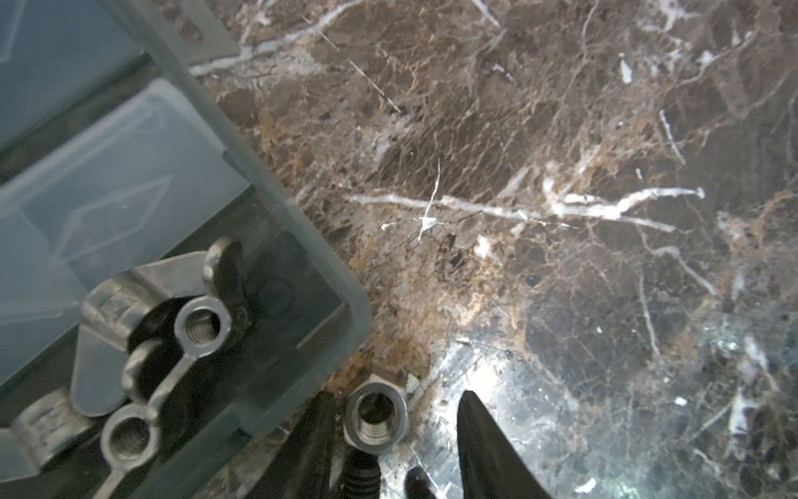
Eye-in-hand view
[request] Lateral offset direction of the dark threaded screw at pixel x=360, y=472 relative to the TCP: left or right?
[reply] left
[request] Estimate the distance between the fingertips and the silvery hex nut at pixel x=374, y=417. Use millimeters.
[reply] roughly 22 millimeters
